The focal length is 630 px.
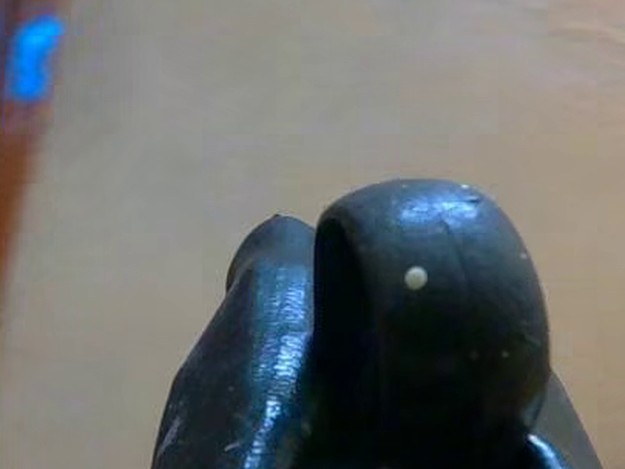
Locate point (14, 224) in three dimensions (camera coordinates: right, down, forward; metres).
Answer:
(-0.228, -0.008, 0.472)

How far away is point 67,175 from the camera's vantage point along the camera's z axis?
47.5cm

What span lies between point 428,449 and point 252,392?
18mm

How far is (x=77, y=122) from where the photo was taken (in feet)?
1.54

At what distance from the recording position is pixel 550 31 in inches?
22.33

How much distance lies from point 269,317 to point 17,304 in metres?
0.48

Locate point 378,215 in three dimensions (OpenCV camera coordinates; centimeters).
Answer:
(0.6, -0.2, 5.8)

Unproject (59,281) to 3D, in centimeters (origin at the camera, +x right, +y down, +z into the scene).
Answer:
(-19.9, 3.7, 48.8)

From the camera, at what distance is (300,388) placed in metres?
0.06

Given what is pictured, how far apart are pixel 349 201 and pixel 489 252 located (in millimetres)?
14

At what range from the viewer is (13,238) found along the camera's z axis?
1.558 ft

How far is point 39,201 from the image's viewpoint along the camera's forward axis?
474 millimetres

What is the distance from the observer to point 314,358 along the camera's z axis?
64 mm

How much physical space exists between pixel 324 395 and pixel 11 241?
1.551 feet

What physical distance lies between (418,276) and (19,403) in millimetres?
517

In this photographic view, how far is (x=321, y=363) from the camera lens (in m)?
0.06

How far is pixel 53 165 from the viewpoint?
0.47m

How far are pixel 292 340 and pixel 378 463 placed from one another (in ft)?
0.05
